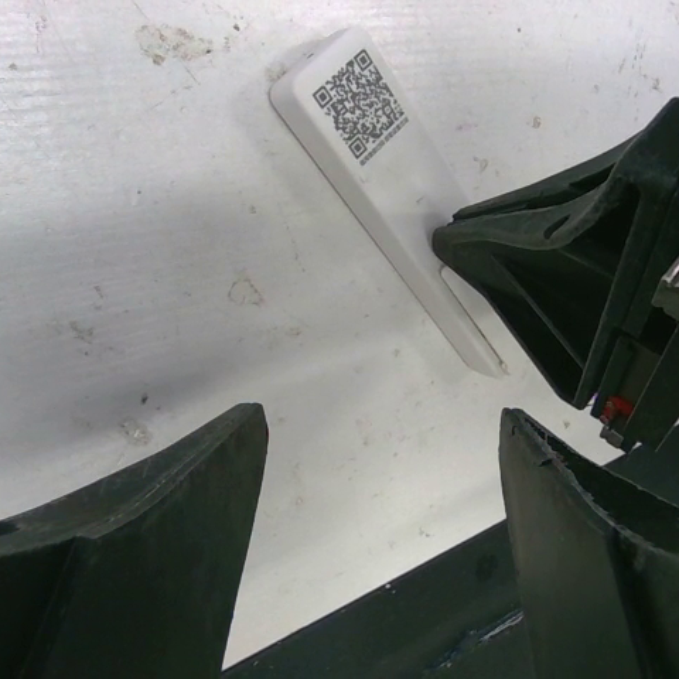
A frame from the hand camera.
Prompt: Must the end effector translate rightward to align with the QR sticker seen at (354,98)? Return a boolean.
Response: false

Prompt: Distance the end effector must still advance to draw level with the QR sticker seen at (354,98), in inches? Leave out the unit.
Response: 4.3

